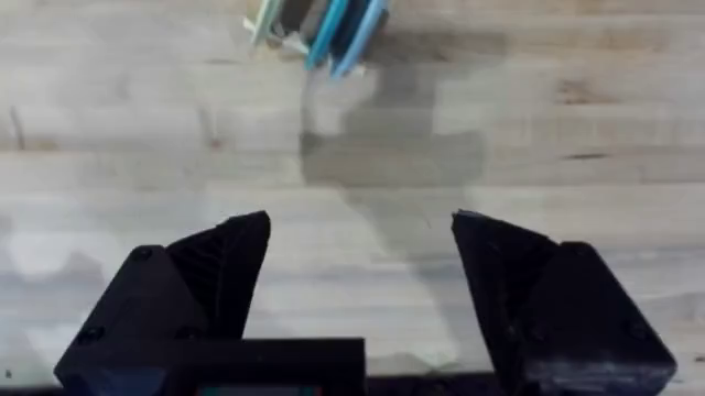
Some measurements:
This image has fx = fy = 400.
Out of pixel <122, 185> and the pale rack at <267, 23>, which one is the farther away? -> pixel <122, 185>
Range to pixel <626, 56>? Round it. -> 43 cm
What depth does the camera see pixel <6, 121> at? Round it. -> 41 cm
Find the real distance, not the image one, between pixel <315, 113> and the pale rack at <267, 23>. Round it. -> 12 cm
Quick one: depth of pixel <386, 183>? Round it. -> 45 cm
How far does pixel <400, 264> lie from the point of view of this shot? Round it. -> 47 cm
